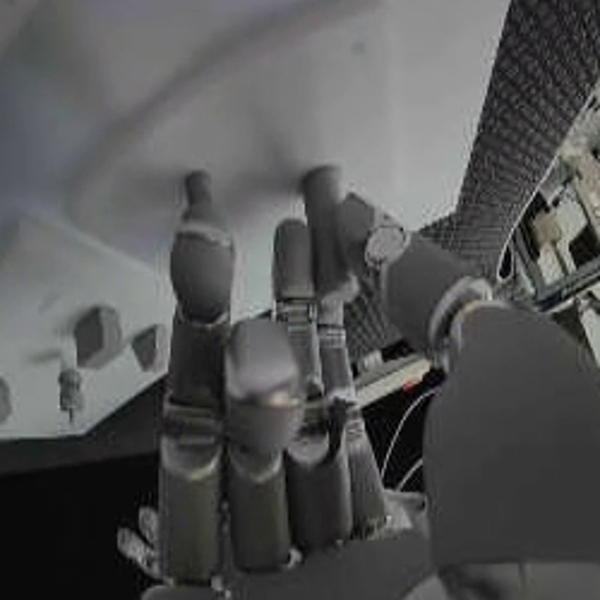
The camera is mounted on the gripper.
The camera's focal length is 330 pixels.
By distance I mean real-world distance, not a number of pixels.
<question>The point at (490, 6) is how far from the point at (447, 231)? Tell me briefly.</question>
<answer>Around 184 millimeters.</answer>
<question>The point at (200, 109) is how far from the point at (262, 277)? Tell me briefly.</question>
<answer>Around 108 millimeters.</answer>
<question>The point at (147, 296) is how far from the point at (154, 217)? Tell me briefly.</question>
<answer>Around 47 millimeters.</answer>
<question>How far back from the lens is the point at (380, 150)? Answer in a sentence.</question>
<answer>I'd estimate 136 millimeters.</answer>
<question>which one closer to camera, the point at (200, 109) or the point at (154, 217)? Answer in a sentence.</question>
<answer>The point at (200, 109) is closer to the camera.</answer>
<question>Could you estimate how far the point at (147, 296) is from the camera? Tell me briefly.</question>
<answer>156 millimeters.</answer>
